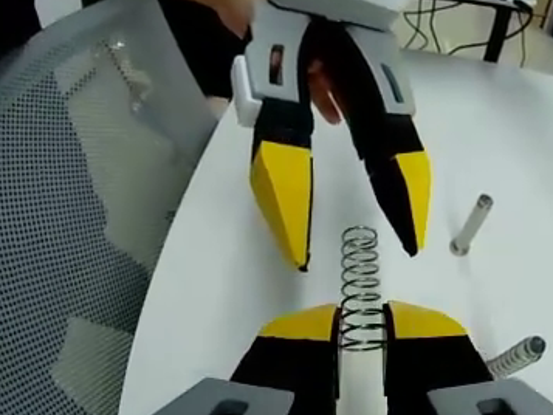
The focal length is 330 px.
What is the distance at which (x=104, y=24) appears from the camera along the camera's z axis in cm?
22.6

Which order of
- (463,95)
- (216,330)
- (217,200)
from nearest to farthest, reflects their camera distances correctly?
1. (216,330)
2. (217,200)
3. (463,95)

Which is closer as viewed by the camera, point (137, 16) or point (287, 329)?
point (287, 329)

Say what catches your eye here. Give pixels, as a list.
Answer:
- loose coiled steel spring (360, 262)

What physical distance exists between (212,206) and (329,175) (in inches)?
4.22

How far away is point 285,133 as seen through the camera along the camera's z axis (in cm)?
13.1

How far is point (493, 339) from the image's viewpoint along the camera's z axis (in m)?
0.176

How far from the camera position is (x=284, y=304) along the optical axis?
8.44 inches

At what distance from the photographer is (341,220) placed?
25.8 centimetres

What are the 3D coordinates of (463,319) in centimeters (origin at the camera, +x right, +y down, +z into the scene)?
(12.3, 8.3, 19.1)

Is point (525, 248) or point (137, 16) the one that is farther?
point (137, 16)

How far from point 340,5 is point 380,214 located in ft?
0.551

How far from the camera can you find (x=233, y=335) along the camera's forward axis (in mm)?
202

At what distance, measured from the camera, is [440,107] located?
36.6 cm

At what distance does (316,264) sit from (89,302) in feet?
0.571

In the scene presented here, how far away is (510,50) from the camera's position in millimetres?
2456

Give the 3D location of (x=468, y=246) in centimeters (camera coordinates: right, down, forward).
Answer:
(14.4, 3.5, 22.0)

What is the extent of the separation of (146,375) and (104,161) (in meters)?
0.159
